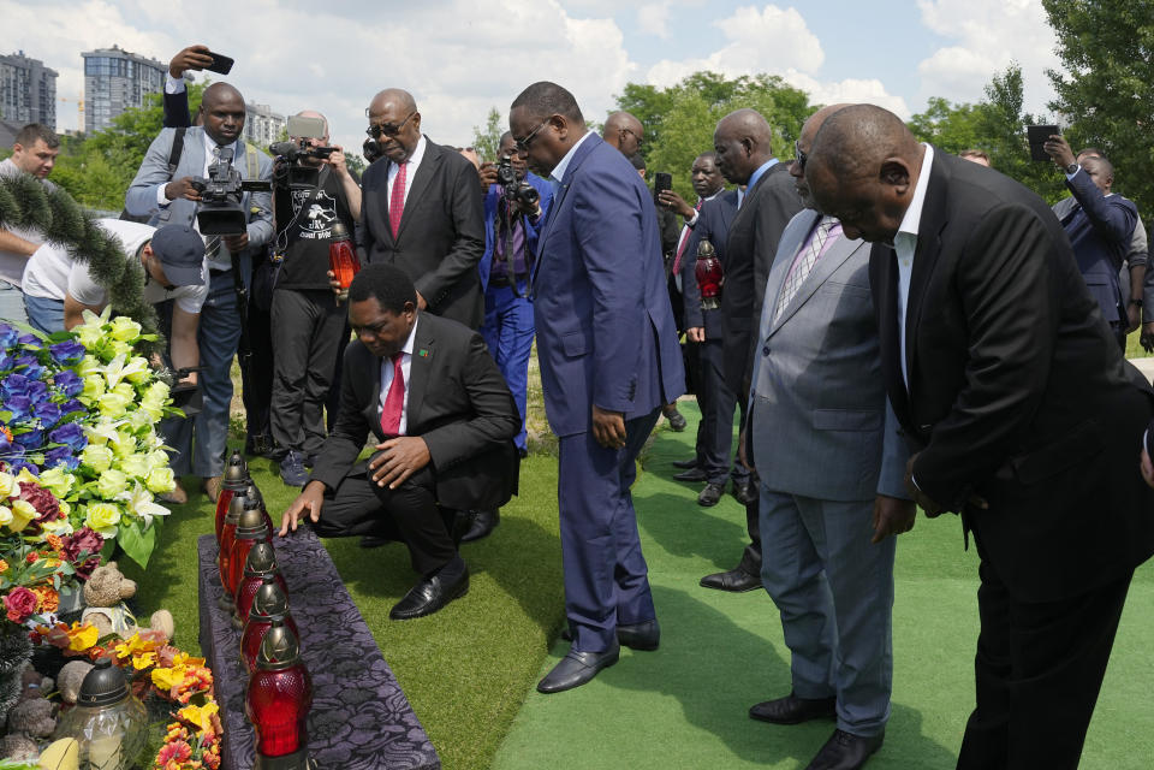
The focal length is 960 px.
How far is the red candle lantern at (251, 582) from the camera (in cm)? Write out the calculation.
Endpoints: (269, 542), (245, 624)
Actual size ~ 26.8 cm
Apparent size = sqrt((269 - 245)**2 + (624 - 542)**2) = 85 px
Distance = focal length * actual size / apparent size = 960 * 26.8 / 85 = 302.7 cm
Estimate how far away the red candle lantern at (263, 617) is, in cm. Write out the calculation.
Endpoints: (277, 574), (249, 672)
Actual size ~ 28.7 cm
Apparent size = sqrt((277 - 249)**2 + (672 - 574)**2) = 102 px
Distance = focal length * actual size / apparent size = 960 * 28.7 / 102 = 270.1 cm
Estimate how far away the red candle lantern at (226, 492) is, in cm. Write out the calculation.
Endpoints: (243, 457), (216, 534)
Actual size ~ 32.7 cm
Apparent size = sqrt((243 - 216)**2 + (534 - 457)**2) = 82 px
Distance = focal length * actual size / apparent size = 960 * 32.7 / 82 = 382.8 cm
